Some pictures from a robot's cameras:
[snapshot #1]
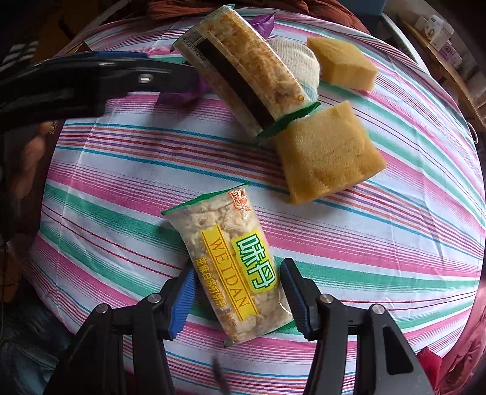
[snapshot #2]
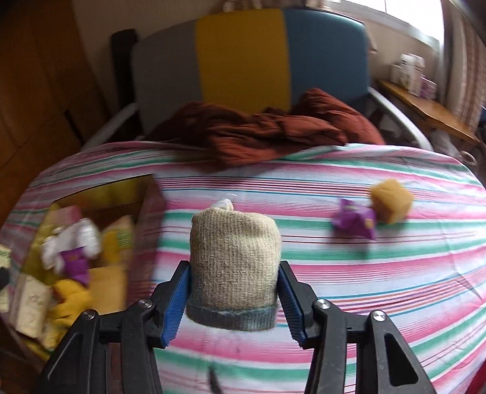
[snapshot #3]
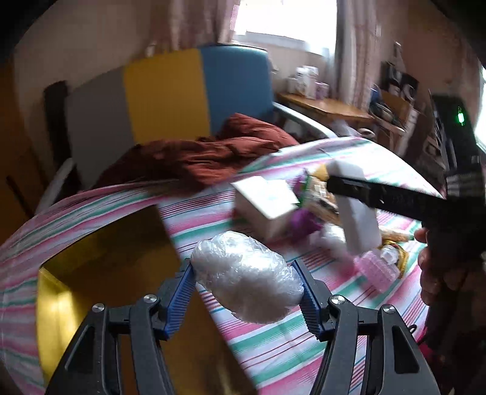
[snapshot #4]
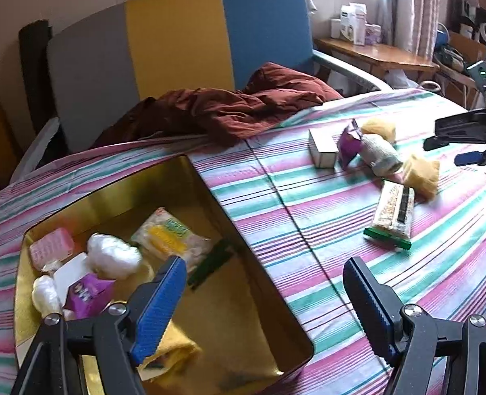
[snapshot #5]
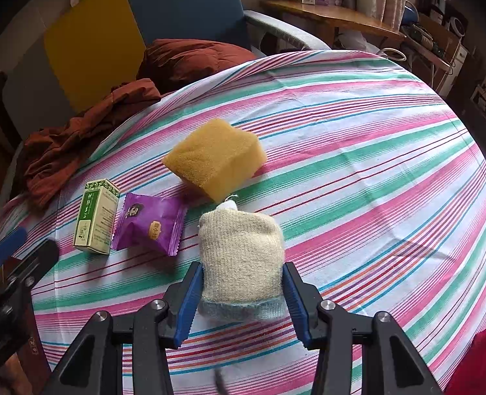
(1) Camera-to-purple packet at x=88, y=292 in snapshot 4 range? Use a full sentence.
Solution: The z-distance from the camera to the purple packet at x=88, y=292 in snapshot 4 is 18.0 centimeters.
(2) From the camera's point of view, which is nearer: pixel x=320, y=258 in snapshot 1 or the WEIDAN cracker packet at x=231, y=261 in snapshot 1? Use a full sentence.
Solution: Comparing pixel x=320, y=258 in snapshot 1 with the WEIDAN cracker packet at x=231, y=261 in snapshot 1, the nearer to the camera is the WEIDAN cracker packet at x=231, y=261 in snapshot 1.
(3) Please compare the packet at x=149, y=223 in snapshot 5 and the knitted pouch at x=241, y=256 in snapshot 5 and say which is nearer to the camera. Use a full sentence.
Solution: Between the packet at x=149, y=223 in snapshot 5 and the knitted pouch at x=241, y=256 in snapshot 5, the one more in the foreground is the knitted pouch.
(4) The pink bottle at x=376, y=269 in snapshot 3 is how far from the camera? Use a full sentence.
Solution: The estimated depth of the pink bottle at x=376, y=269 in snapshot 3 from the camera is 21.0 centimeters.
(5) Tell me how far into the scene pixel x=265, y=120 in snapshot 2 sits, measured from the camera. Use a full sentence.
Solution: From where the picture was taken, pixel x=265, y=120 in snapshot 2 is about 36.9 centimeters away.
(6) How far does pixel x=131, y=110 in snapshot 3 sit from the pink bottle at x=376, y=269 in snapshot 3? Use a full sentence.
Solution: The pink bottle at x=376, y=269 in snapshot 3 and pixel x=131, y=110 in snapshot 3 sit about 99.9 centimeters from each other.
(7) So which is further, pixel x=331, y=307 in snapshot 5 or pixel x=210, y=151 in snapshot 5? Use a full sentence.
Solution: Between pixel x=331, y=307 in snapshot 5 and pixel x=210, y=151 in snapshot 5, the more distant from the lens is pixel x=210, y=151 in snapshot 5.
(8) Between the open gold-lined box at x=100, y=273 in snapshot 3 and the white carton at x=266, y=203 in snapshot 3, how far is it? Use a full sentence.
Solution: The distance separating the white carton at x=266, y=203 in snapshot 3 and the open gold-lined box at x=100, y=273 in snapshot 3 is roughly 29.6 centimeters.
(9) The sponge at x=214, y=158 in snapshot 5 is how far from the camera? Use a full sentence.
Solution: The sponge at x=214, y=158 in snapshot 5 has a depth from the camera of 16.3 centimeters.
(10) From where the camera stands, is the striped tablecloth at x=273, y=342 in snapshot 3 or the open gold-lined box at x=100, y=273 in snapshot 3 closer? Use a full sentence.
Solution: When the striped tablecloth at x=273, y=342 in snapshot 3 and the open gold-lined box at x=100, y=273 in snapshot 3 are compared by distance to the camera, the closer is the striped tablecloth.
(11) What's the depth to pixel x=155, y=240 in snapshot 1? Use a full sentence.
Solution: Seen from the camera, pixel x=155, y=240 in snapshot 1 lies at a depth of 14.4 centimeters.
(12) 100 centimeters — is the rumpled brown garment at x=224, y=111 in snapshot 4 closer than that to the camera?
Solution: yes
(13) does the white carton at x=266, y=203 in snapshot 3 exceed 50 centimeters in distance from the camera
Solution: no
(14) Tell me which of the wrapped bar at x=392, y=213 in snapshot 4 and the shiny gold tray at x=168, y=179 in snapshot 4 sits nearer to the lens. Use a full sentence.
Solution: Of the wrapped bar at x=392, y=213 in snapshot 4 and the shiny gold tray at x=168, y=179 in snapshot 4, the one in front from the camera's view is the wrapped bar.
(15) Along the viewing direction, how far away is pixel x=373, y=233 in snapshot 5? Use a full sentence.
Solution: Pixel x=373, y=233 in snapshot 5 is at a depth of 15.4 centimeters.
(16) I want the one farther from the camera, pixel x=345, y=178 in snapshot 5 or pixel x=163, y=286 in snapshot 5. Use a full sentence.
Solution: Between pixel x=345, y=178 in snapshot 5 and pixel x=163, y=286 in snapshot 5, the more distant from the lens is pixel x=345, y=178 in snapshot 5.
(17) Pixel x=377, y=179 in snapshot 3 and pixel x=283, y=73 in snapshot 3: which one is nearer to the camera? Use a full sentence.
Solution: In the comparison between pixel x=377, y=179 in snapshot 3 and pixel x=283, y=73 in snapshot 3, the closer to the camera is pixel x=377, y=179 in snapshot 3.
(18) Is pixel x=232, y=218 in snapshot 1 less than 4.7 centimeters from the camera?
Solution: no
